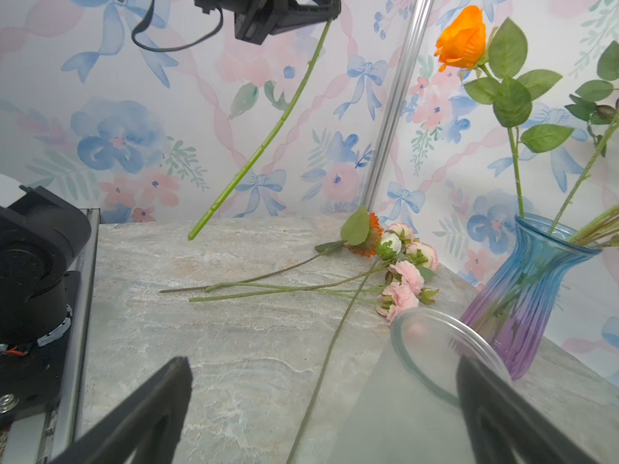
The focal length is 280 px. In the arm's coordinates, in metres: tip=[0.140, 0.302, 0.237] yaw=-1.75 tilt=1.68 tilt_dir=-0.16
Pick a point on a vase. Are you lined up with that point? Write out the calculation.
Vase: pixel (507, 314)
Going straight down, the gripper lands: below the picture
Offset right in the picture ≈ 0.305 m
Offset up in the picture ≈ 0.262 m
Picture right, in the arm's axes = (cos(yaw), sin(yaw)) = (cos(-1.75), sin(-1.75)) = (-0.178, -0.984)
Picture up, in the arm's axes = (-sin(yaw), cos(yaw)) = (0.984, -0.178)
Move = offset right × picture right + offset up × picture up = 0.305 × (-0.178, -0.984) + 0.262 × (0.984, -0.178) = (0.204, -0.347) m
New position = tip + move = (0.140, 0.302) + (0.204, -0.347) = (0.344, -0.045) m
Length of the move = √(0.204² + (-0.347)²) = 0.403 m
Lined up (within 0.02 m)? 0.403 ≥ 0.02, so no
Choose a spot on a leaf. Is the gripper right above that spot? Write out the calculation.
Leaf: pixel (512, 98)
Going straight down, the gripper lands: below the picture
Offset right in the picture ≈ 0.217 m
Offset up in the picture ≈ 0.305 m
Picture right, in the arm's axes = (cos(yaw), sin(yaw)) = (cos(-1.75), sin(-1.75)) = (-0.178, -0.984)
Picture up, in the arm's axes = (-sin(yaw), cos(yaw)) = (0.984, -0.178)
Move = offset right × picture right + offset up × picture up = 0.217 × (-0.178, -0.984) + 0.305 × (0.984, -0.178) = (0.261, -0.268) m
New position = tip + move = (0.140, 0.302) + (0.261, -0.268) = (0.401, 0.034) m
Length of the move = √(0.261² + (-0.268)²) = 0.374 m
Lined up (within 0.02 m)? 0.374 ≥ 0.02, so no
